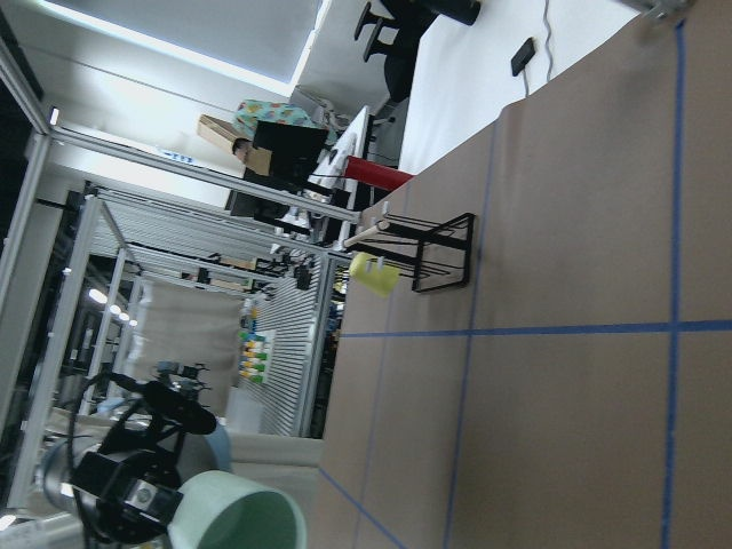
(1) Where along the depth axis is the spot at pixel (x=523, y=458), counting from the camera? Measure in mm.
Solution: Its depth is about 702 millimeters.
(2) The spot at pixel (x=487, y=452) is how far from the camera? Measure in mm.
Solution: About 780 millimeters from the camera.
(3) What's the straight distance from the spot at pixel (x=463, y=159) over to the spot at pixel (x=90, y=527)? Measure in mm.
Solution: It comes to 899 millimeters.
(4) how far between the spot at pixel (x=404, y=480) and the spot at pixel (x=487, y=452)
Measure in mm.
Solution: Roughly 290 millimeters.
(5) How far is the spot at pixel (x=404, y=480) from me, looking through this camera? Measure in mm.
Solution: Around 1014 millimeters.
